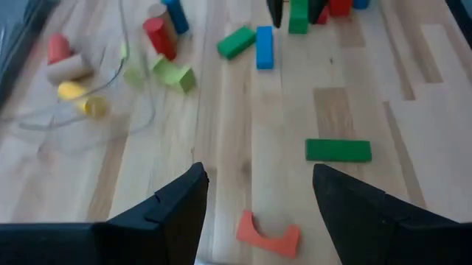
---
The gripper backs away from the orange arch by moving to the left.
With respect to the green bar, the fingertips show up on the left side of the frame.
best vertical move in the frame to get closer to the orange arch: down
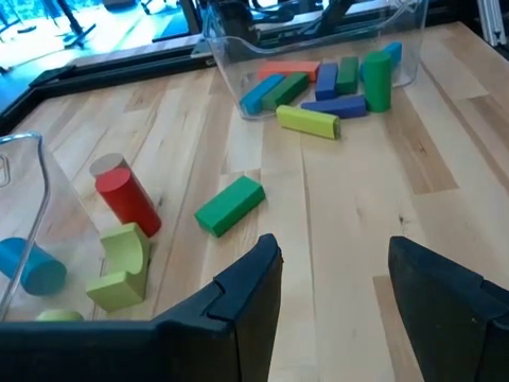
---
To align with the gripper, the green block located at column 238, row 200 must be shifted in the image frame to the right.
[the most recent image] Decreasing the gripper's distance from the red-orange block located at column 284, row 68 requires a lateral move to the left.
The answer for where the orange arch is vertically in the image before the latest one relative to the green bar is down.
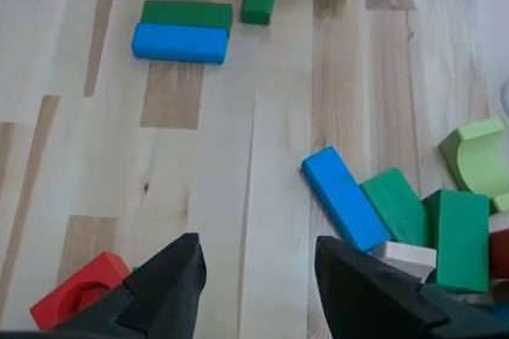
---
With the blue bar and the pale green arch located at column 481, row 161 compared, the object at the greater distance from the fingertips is the pale green arch.
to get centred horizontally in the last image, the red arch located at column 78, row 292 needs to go right.
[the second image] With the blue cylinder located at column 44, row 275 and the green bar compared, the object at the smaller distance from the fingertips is the blue cylinder.
